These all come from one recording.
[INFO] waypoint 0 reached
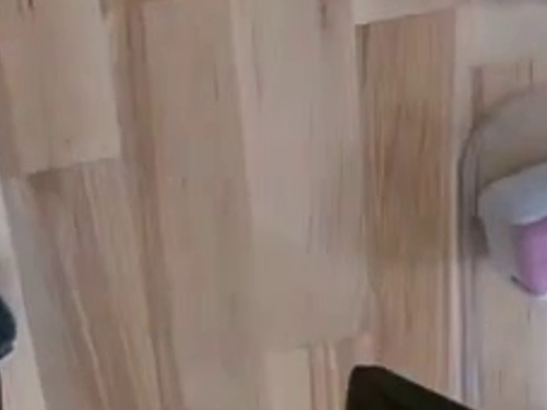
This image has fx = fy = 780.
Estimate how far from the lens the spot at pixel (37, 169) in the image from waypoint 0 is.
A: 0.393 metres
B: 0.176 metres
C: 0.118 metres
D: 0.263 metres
D: 0.263 metres
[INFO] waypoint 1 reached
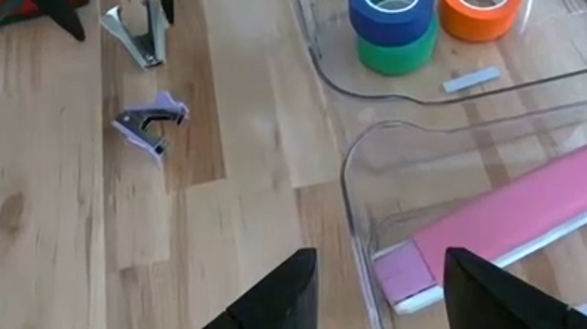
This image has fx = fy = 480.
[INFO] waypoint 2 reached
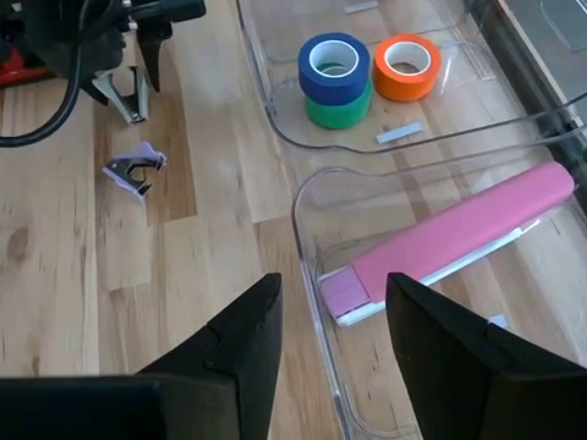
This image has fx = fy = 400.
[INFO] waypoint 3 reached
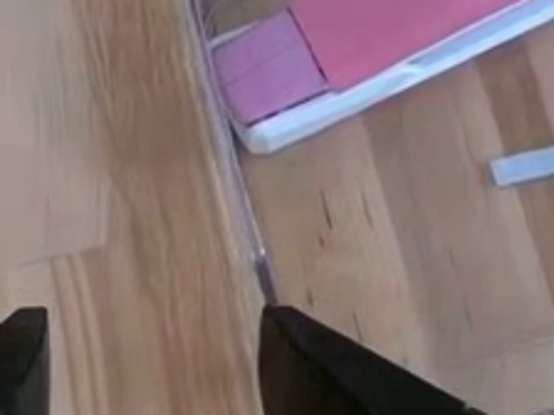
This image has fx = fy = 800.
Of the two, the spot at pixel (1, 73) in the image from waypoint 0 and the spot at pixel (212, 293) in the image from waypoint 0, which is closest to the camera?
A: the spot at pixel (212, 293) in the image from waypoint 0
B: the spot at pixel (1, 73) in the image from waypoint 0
B: the spot at pixel (1, 73) in the image from waypoint 0
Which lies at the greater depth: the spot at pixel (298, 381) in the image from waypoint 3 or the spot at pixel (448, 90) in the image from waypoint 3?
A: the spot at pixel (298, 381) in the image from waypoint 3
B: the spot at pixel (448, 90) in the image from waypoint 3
B: the spot at pixel (448, 90) in the image from waypoint 3
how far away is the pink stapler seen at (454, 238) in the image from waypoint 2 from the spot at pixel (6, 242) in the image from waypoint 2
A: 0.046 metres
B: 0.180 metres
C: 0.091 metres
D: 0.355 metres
D: 0.355 metres
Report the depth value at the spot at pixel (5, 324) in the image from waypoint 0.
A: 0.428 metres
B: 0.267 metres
B: 0.267 metres
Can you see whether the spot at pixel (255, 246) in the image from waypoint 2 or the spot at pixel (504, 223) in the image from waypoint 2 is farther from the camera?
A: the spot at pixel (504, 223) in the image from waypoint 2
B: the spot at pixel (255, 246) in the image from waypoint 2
B: the spot at pixel (255, 246) in the image from waypoint 2
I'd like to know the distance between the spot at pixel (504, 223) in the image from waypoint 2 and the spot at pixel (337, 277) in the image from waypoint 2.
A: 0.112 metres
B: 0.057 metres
A: 0.112 metres
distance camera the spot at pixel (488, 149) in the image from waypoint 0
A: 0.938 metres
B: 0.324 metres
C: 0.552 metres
B: 0.324 metres
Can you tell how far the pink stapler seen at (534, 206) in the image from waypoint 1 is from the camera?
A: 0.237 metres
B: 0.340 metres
A: 0.237 metres
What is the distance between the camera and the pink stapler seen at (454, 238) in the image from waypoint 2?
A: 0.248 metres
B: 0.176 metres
A: 0.248 metres
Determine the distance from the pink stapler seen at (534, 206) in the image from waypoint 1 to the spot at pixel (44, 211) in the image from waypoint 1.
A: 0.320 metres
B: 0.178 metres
A: 0.320 metres
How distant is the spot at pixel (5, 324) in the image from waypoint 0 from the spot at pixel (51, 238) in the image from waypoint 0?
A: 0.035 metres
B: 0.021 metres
A: 0.035 metres
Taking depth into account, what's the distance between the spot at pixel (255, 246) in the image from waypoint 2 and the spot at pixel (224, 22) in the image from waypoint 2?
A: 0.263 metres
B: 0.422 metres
A: 0.263 metres
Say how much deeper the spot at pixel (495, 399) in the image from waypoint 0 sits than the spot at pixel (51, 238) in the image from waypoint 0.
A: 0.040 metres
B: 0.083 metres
B: 0.083 metres
